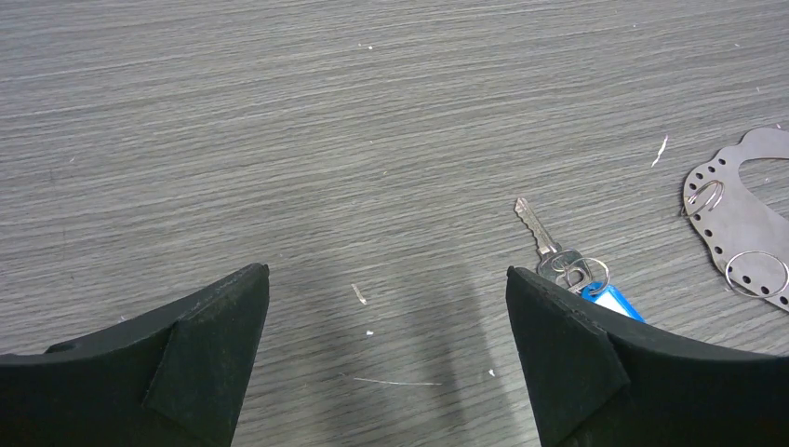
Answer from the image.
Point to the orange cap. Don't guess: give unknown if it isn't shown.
unknown

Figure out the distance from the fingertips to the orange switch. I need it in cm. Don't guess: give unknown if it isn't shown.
unknown

